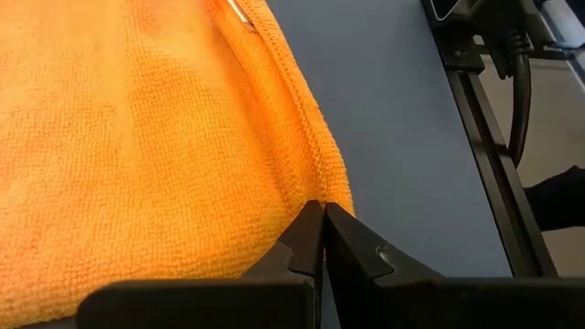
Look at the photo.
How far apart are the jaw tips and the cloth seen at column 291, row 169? Something like 2.2 centimetres.
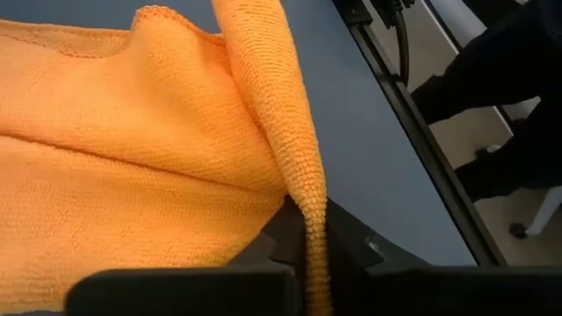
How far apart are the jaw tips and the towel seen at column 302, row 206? Something like 1.9 centimetres.
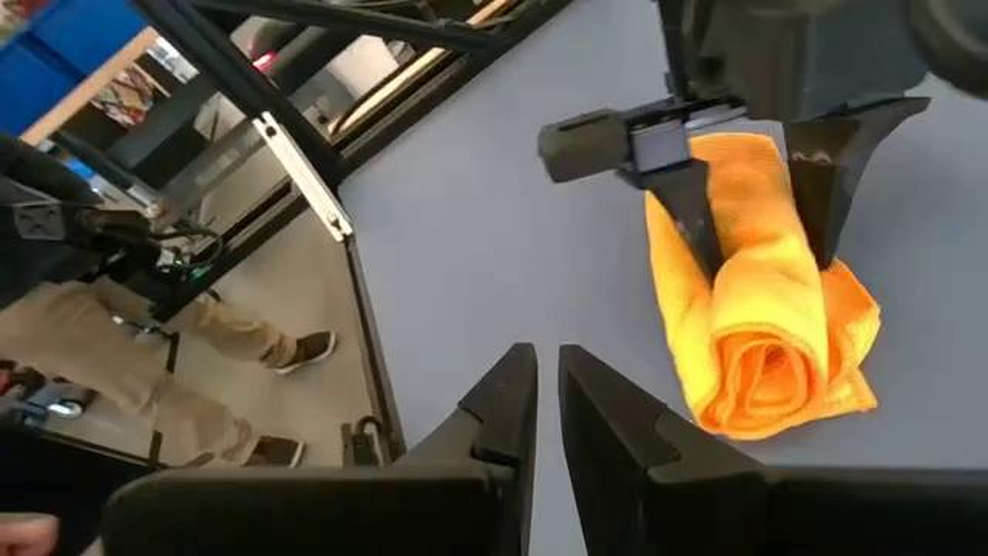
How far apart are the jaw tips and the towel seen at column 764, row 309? Something like 13.9 centimetres.
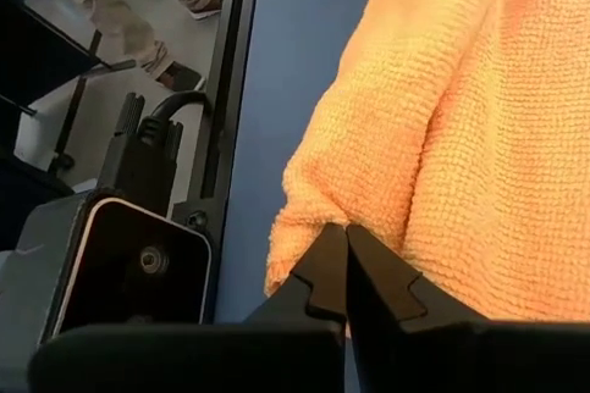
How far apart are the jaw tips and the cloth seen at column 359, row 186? Something like 1.7 centimetres.
